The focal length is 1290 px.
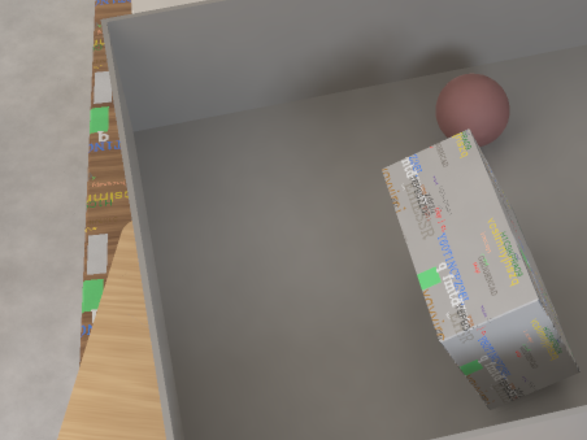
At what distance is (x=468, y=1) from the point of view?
100.2cm

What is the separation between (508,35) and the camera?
103.8 cm

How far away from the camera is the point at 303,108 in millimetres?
1040

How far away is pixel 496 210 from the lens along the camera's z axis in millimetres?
809

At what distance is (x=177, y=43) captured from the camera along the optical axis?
38.40 inches

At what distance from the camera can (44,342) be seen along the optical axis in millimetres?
1902

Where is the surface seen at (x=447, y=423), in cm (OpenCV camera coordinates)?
(10.1, 13.4, 84.6)

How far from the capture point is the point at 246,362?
0.888 metres

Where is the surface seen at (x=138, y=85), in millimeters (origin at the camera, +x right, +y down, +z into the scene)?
(-120, -104, 1000)

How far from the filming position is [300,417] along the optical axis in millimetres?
858

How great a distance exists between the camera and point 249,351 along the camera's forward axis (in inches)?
35.21

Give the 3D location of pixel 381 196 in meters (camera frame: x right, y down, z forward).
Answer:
(0.066, -0.018, 0.975)
